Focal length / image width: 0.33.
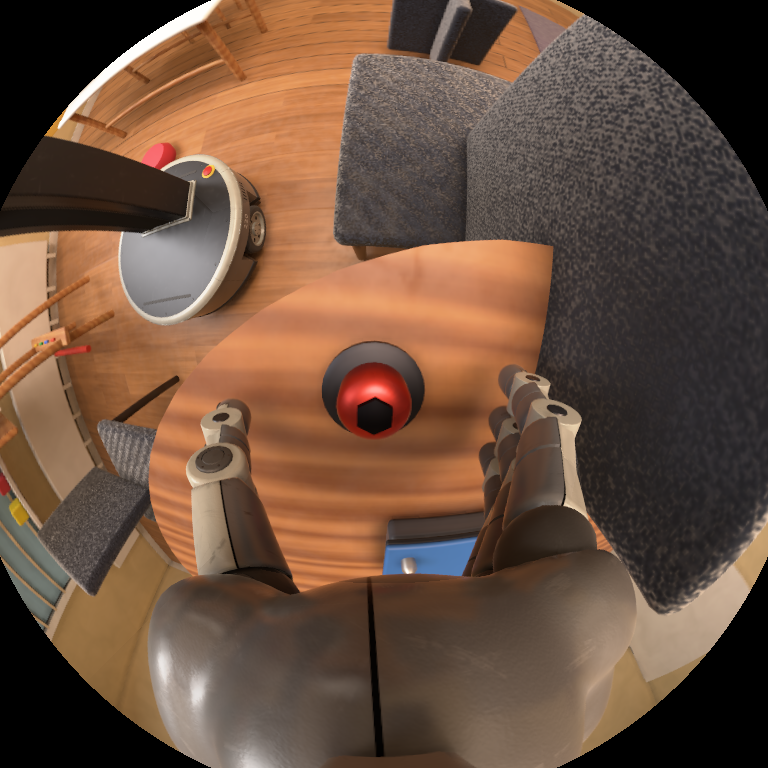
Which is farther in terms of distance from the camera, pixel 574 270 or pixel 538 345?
pixel 538 345

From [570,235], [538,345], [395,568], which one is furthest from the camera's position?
[395,568]

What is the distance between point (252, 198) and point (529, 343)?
0.923m

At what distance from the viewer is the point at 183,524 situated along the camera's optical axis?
0.885 ft

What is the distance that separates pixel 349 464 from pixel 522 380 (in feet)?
0.553

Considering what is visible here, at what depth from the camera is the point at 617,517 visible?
0.093 meters

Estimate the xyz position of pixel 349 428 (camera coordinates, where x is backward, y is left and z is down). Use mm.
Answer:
(-171, 24, 30)

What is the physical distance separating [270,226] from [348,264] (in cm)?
34.3

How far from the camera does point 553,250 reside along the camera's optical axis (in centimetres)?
16.0

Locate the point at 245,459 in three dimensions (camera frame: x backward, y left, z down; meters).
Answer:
(-0.093, 0.058, 0.032)

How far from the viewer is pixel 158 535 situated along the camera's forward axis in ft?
4.959

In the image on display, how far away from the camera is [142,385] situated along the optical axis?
0.938 m

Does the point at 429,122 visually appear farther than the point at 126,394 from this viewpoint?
No

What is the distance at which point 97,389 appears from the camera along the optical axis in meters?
0.910

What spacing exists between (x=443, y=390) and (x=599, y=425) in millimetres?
125

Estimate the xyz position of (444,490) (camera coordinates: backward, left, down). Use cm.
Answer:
(-24.9, -6.4, 11.3)

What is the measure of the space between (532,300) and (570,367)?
0.063 m

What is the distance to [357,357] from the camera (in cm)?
18.0

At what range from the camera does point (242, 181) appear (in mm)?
529

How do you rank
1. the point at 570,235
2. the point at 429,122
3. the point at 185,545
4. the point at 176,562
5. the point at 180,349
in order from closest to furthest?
the point at 570,235 → the point at 429,122 → the point at 185,545 → the point at 180,349 → the point at 176,562

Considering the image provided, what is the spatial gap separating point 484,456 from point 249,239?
85.9 centimetres

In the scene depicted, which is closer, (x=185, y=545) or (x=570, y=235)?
(x=570, y=235)

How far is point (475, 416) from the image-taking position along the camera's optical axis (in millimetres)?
215
